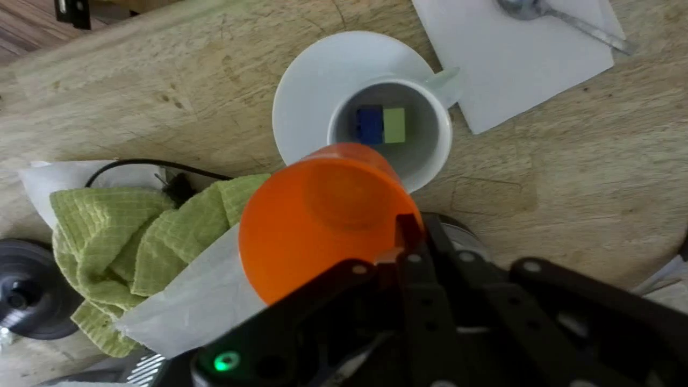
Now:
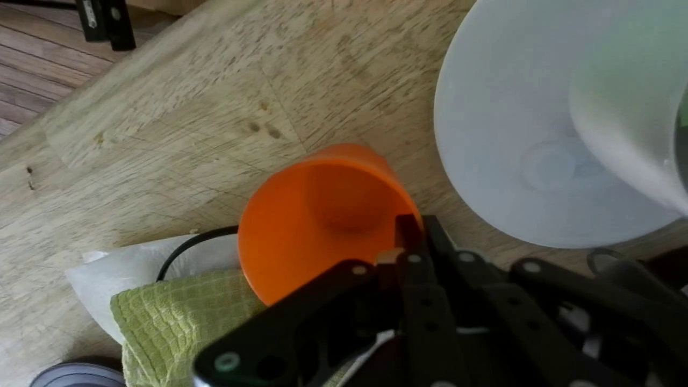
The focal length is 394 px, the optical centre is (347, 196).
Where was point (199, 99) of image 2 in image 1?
[131, 73]
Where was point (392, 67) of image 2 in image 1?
[254, 80]
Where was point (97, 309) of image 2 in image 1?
[38, 200]
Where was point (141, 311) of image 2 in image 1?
[71, 204]
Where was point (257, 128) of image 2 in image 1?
[167, 99]
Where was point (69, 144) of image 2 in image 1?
[33, 84]
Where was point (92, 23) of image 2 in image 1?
[63, 11]
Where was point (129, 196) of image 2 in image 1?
[72, 127]
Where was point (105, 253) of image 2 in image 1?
[48, 164]
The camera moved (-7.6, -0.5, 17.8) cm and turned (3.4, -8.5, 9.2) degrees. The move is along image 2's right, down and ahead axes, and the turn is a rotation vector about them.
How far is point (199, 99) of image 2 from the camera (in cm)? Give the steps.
Same point in image 1: (131, 73)
Lens distortion: small
Without the rotation = (131, 73) rotated by (-3.4, 8.5, -9.2) degrees = (191, 134)
Disparity in y = 134 - 99 = 35 px
Pixels from centre = 134 - 196 = -62 px
Depth = (focal length * move down - pixels from centre * move ahead) / disparity = (394 * (-0.5) - (-62) * 17.8) / 35 = (-197 - (-1103.6)) / 35 = 906.6 / 35 = 25.9 cm
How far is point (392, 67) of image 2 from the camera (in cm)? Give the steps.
Same point in image 1: (254, 80)
Lens distortion: small
Without the rotation = (254, 80) rotated by (-3.4, 8.5, -9.2) degrees = (300, 119)
Disparity in x = 300 - 392 = -92 px
Pixels from centre = 300 - 347 = -47 px
Depth = (focal length * move right - pixels from centre * move ahead) / disparity = (394 * (-7.6) - (-47) * 17.8) / (-92) = (-2994.4 - (-836.6)) / (-92) = -2157.8 / (-92) = 23.5 cm
